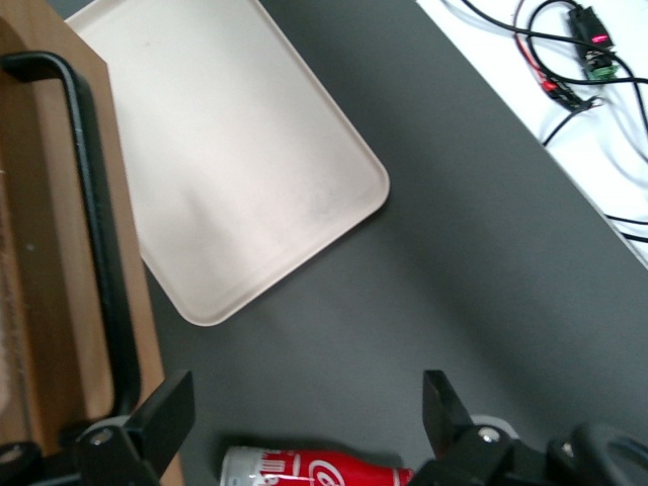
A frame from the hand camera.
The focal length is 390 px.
What's the distance to the spot at 574,426 from the camera position? (in centimeters) Answer: 41.6 centimeters or so.
Locate a handle with one point. Write "missing" for anything that's not in the picture. Answer: 100,254
Estimate how far from the lens the spot at 186,97 is. (in centimeters) Answer: It's roughly 44.3 centimeters from the lens.
Let me know the depth of the red cola bottle. (in centimeters)
Write "missing" for anything that's not in the picture. Answer: The red cola bottle sits about 37.7 centimeters away.
